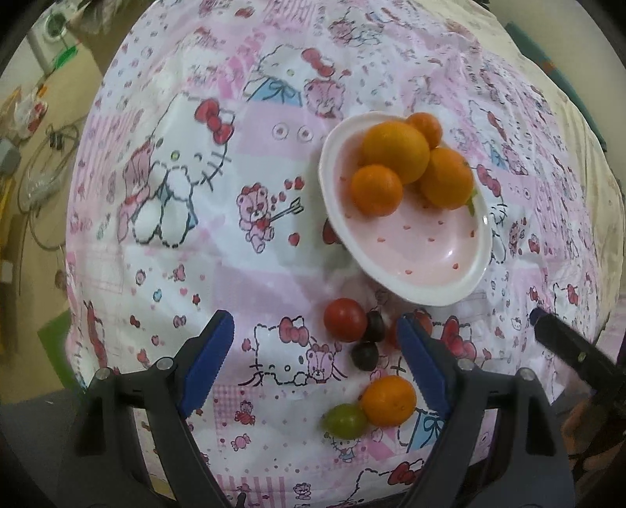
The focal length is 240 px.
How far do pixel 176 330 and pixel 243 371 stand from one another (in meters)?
0.053

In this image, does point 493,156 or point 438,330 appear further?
point 493,156

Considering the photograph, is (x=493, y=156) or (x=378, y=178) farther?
(x=493, y=156)

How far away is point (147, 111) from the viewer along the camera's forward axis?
0.523 ft

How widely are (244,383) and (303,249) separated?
0.107 metres

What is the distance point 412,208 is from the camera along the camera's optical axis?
0.221 meters

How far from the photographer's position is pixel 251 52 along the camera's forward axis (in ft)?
0.667

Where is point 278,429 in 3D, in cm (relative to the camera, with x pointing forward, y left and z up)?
(14.0, 2.6, -13.1)

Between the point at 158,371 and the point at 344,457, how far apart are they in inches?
6.51

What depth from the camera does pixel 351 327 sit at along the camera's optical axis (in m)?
0.161

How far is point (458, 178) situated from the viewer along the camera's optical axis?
188mm

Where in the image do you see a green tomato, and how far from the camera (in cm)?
[344, 420], 14.0 cm

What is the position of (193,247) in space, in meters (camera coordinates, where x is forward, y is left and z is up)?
(0.147, 0.081, 0.003)

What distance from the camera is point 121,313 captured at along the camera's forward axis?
0.405 ft

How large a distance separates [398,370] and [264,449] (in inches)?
5.07

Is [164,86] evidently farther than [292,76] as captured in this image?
No

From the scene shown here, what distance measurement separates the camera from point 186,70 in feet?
0.534

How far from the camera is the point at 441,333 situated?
19.5 cm
